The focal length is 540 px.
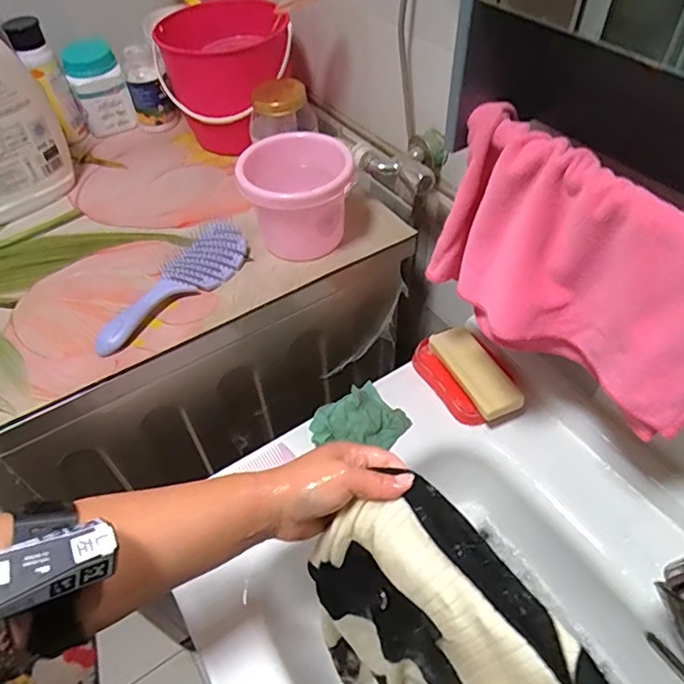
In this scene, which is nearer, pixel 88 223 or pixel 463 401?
pixel 463 401

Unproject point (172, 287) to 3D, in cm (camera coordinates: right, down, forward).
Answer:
(-19.7, -6.4, 62.7)

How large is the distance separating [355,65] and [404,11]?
171mm

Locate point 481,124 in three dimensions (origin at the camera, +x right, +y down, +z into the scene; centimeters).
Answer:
(11.6, -18.1, 45.3)

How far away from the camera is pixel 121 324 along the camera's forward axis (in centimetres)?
58.7

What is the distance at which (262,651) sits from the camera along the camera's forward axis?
521mm

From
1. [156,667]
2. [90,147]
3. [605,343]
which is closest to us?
[605,343]

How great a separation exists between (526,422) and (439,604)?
0.332m

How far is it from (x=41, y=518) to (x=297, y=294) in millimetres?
370

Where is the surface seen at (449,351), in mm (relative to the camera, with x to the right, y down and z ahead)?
(136, 13, 688)

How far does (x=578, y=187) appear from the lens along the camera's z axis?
1.324 feet

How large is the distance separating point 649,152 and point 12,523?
0.607 meters

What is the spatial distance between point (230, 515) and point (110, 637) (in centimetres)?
109.5

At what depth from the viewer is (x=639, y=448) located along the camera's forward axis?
61.4 centimetres

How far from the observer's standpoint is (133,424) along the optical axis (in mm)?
629

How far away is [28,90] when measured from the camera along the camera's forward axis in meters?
0.686

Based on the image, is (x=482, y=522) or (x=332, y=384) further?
(x=332, y=384)

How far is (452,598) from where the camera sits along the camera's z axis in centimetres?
37.5

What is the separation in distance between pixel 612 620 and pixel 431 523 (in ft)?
1.216

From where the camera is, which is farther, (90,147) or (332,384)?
(90,147)

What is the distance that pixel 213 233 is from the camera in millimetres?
671

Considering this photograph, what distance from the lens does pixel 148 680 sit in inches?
47.15

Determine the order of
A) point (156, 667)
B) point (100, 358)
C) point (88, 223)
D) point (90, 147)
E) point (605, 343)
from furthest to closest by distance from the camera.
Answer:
point (156, 667), point (90, 147), point (88, 223), point (100, 358), point (605, 343)
